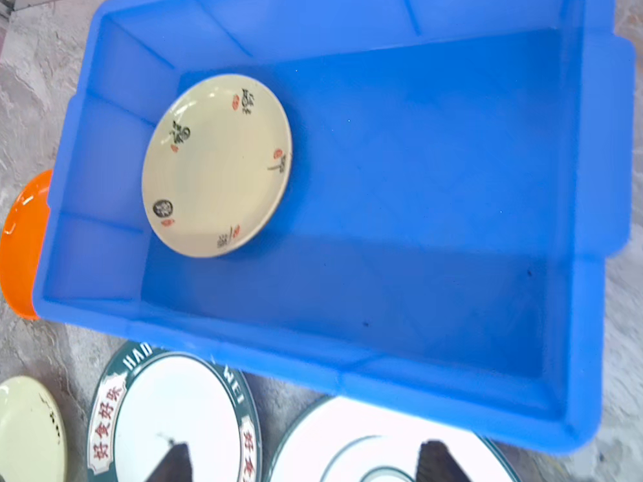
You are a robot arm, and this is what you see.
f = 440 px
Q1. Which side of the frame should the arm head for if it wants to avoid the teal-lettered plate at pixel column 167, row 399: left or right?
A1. right

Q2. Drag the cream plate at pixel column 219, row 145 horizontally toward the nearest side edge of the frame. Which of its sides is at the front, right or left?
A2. left

